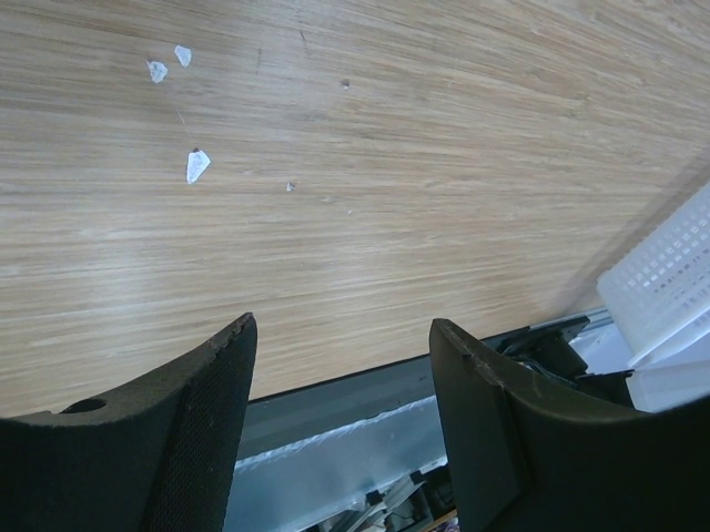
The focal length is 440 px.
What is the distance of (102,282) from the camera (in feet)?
0.66

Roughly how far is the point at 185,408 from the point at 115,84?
119 millimetres

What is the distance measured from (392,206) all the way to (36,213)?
173 millimetres

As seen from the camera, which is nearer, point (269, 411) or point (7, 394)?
point (7, 394)

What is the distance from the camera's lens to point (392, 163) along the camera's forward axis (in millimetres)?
233

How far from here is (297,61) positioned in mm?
168

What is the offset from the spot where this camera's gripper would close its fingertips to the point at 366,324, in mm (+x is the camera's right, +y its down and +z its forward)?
(12, 27, 203)

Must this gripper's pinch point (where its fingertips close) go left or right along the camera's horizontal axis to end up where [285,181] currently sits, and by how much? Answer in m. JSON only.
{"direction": "left", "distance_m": 0.030}

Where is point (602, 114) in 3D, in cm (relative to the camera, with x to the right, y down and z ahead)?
(16.7, -10.4, 29.2)

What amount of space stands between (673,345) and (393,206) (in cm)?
60.5

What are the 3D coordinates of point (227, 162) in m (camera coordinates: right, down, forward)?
(-0.055, -0.046, 0.186)

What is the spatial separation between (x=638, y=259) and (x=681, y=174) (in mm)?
116

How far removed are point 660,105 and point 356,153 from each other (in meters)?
0.25

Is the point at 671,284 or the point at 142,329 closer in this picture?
the point at 142,329

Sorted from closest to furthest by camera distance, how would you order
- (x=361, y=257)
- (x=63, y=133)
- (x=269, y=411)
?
(x=63, y=133), (x=361, y=257), (x=269, y=411)

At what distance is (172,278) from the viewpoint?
22.0 cm

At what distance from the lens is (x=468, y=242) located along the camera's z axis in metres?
0.33

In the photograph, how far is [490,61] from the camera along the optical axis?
0.21 metres

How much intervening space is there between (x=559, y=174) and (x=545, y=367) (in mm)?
344

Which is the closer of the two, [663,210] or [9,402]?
[9,402]

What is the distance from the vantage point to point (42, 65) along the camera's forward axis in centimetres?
13.2

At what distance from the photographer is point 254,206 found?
0.21m

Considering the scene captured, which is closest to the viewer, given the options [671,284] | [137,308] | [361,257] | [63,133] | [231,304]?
[63,133]

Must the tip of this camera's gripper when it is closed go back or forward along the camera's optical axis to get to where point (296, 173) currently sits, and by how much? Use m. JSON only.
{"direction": "forward", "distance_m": 0.059}

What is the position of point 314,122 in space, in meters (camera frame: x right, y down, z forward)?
(-0.018, -0.064, 0.192)

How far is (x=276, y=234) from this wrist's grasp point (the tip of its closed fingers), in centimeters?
9.8

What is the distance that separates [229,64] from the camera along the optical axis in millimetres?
157
